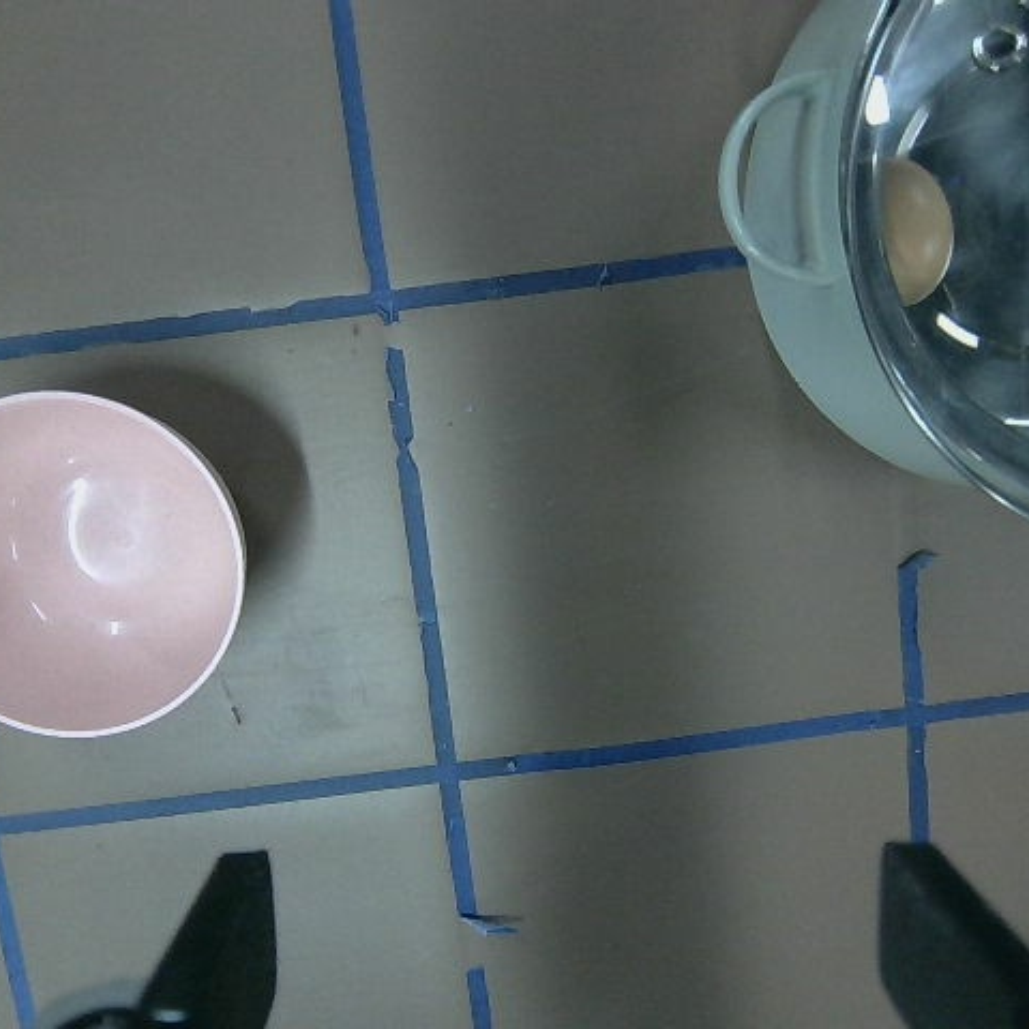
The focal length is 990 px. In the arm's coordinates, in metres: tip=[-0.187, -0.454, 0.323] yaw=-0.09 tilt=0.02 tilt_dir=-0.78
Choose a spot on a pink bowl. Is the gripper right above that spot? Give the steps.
Pink bowl: at (65, 541)
Going straight down, the gripper lands at: (510, 549)
Offset right in the picture ~ -0.211 m
Offset up in the picture ~ 0.011 m
Picture right, in the arm's axes = (cos(yaw), sin(yaw)) = (cos(-0.09), sin(-0.09)) = (0.996, -0.090)
Picture up, in the arm's axes = (-sin(yaw), cos(yaw)) = (0.090, 0.996)
Move = offset right * picture right + offset up * picture up = -0.211 * (0.996, -0.090) + 0.011 * (0.090, 0.996) = (-0.209, 0.030) m
Target = tip + move = (-0.187, -0.454) + (-0.209, 0.030) = (-0.396, -0.424) m
Distance to move = sqrt((-0.209)**2 + 0.030**2) = 0.211 m
Lined up (within 0.02 m)? 0.211 >= 0.02, so no
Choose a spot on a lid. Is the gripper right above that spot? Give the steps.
Lid: at (1008, 170)
Going straight down, the gripper lands at: (510, 549)
Offset right in the picture ~ 0.214 m
Offset up in the picture ~ 0.167 m
Picture right, in the arm's axes = (cos(yaw), sin(yaw)) = (cos(-0.09), sin(-0.09)) = (0.996, -0.090)
Picture up, in the arm's axes = (-sin(yaw), cos(yaw)) = (0.090, 0.996)
Move = offset right * picture right + offset up * picture up = 0.214 * (0.996, -0.090) + 0.167 * (0.090, 0.996) = (0.228, 0.147) m
Target = tip + move = (-0.187, -0.454) + (0.228, 0.147) = (0.041, -0.307) m
Distance to move = sqrt(0.228**2 + 0.147**2) = 0.271 m
Lined up (within 0.02 m)? 0.271 >= 0.02, so no
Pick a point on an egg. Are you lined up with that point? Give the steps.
Egg: at (918, 219)
Going straight down, the gripper lands at: (510, 549)
Offset right in the picture ~ 0.159 m
Offset up in the picture ~ 0.141 m
Picture right, in the arm's axes = (cos(yaw), sin(yaw)) = (cos(-0.09), sin(-0.09)) = (0.996, -0.090)
Picture up, in the arm's axes = (-sin(yaw), cos(yaw)) = (0.090, 0.996)
Move = offset right * picture right + offset up * picture up = 0.159 * (0.996, -0.090) + 0.141 * (0.090, 0.996) = (0.171, 0.126) m
Target = tip + move = (-0.187, -0.454) + (0.171, 0.126) = (-0.016, -0.328) m
Distance to move = sqrt(0.171**2 + 0.126**2) = 0.212 m
Lined up (within 0.02 m)? 0.212 >= 0.02, so no
